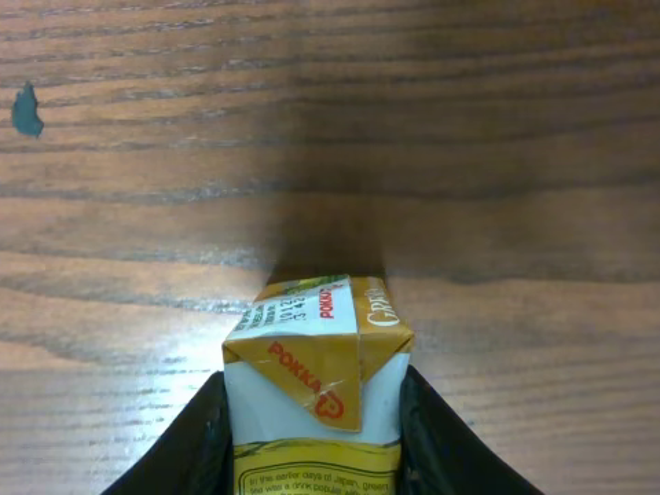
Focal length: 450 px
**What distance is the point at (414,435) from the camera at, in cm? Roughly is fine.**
7

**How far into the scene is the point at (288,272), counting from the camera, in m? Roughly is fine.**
0.14

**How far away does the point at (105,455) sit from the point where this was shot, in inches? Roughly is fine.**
6

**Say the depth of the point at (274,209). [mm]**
137

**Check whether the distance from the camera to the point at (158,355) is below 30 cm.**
Yes.

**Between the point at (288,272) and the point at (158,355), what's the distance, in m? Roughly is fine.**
0.05

